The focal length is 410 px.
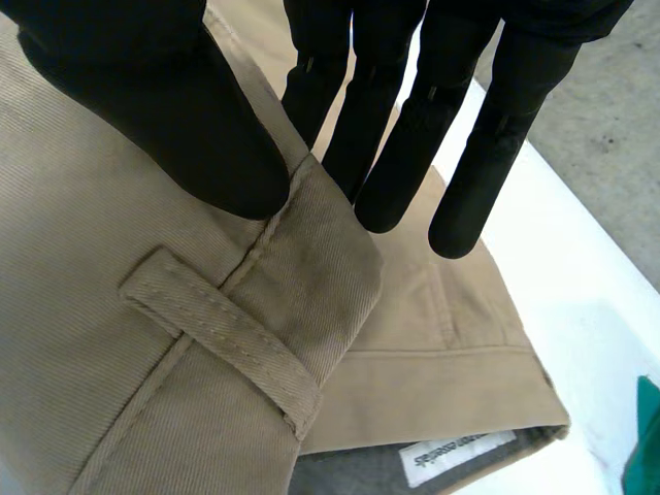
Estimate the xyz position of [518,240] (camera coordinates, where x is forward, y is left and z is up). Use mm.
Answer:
(402, -190, 3)

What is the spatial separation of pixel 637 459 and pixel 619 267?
0.300 meters

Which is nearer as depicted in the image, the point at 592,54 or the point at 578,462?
the point at 578,462

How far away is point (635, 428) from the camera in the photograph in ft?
1.055

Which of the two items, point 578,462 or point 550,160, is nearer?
point 578,462

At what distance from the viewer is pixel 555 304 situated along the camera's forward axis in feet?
1.202

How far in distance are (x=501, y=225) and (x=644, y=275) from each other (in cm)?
31.4

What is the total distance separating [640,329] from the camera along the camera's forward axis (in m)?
0.440

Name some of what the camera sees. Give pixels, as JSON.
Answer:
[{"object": "white label", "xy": [459, 454]}, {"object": "waistband", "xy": [309, 248]}]

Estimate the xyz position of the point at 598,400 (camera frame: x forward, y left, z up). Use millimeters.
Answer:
(316, -214, -123)

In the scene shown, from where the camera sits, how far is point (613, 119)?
542 mm

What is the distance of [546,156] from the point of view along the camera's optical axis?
1.995ft

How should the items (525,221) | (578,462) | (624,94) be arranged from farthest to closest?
(624,94), (525,221), (578,462)

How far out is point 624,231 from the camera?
1.847 ft

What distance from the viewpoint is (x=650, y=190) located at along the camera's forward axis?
0.533m

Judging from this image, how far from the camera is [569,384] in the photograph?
0.309m

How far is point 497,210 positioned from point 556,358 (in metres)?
0.159

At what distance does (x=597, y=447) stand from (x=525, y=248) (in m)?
0.182
